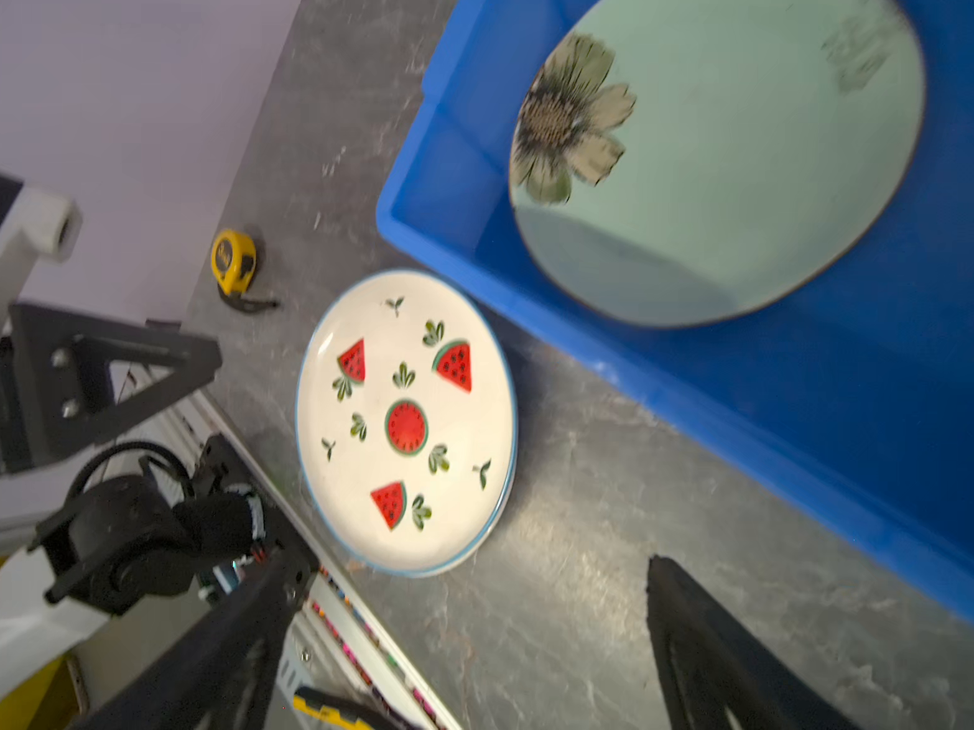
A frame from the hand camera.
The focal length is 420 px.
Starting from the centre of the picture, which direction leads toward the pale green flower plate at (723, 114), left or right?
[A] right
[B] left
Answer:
A
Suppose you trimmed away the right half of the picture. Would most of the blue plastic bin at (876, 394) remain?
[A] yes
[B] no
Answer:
B
